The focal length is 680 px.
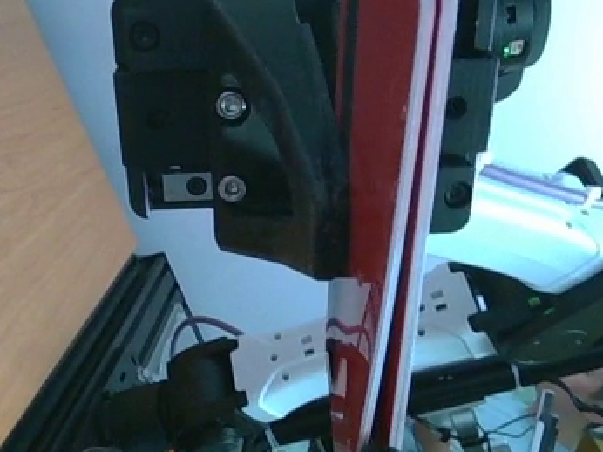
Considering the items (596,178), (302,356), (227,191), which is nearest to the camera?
(227,191)

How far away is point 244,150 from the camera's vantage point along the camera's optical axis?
16.7 centimetres

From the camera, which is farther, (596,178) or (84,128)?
(84,128)

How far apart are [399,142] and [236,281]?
82.1 cm

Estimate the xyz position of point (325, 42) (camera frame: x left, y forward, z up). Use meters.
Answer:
(-0.005, 0.166, 0.044)

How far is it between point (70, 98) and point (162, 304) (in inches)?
10.84

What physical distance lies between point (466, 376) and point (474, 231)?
1.763ft

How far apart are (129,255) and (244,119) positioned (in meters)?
0.649

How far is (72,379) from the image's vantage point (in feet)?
1.876

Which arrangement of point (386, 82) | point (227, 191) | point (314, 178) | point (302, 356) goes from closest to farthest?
point (386, 82) < point (314, 178) < point (227, 191) < point (302, 356)

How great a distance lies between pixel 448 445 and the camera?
38.41 inches

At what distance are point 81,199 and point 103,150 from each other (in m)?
0.148

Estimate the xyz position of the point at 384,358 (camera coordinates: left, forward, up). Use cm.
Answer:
(-1.1, 9.3, -1.8)

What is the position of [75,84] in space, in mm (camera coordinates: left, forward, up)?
(273, 805, 171)

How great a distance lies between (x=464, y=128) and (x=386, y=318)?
0.117 m

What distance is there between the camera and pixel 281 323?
0.916 m

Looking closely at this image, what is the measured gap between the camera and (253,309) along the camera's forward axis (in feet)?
2.985

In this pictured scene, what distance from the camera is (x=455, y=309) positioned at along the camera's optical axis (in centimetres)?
49.8

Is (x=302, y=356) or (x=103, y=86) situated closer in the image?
(x=302, y=356)

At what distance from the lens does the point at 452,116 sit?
0.644 ft

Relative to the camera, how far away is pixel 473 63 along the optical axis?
19.1 centimetres

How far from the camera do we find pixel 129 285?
760mm

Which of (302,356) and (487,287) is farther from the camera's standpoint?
(302,356)
